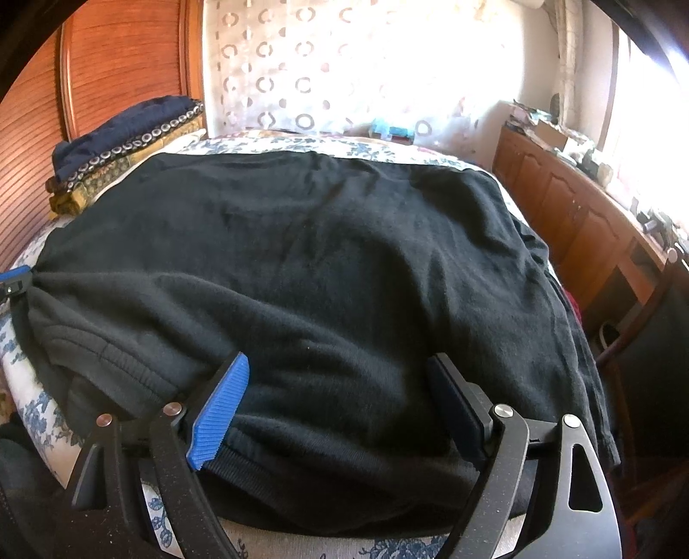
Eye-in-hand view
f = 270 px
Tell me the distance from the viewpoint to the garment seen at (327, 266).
14.5 cm
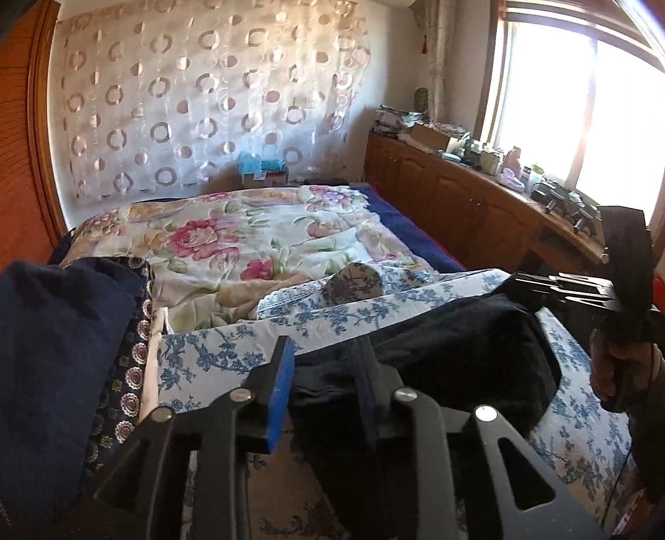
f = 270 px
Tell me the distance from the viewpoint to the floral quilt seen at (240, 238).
86.0 cm
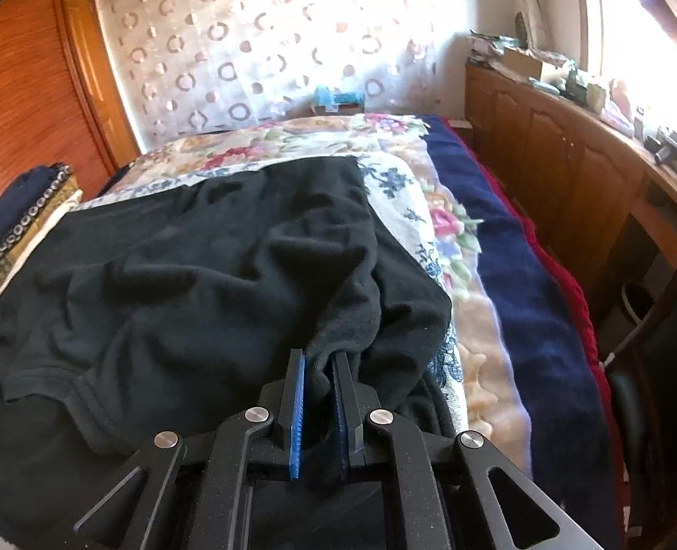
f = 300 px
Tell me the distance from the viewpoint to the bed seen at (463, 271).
52.4 cm
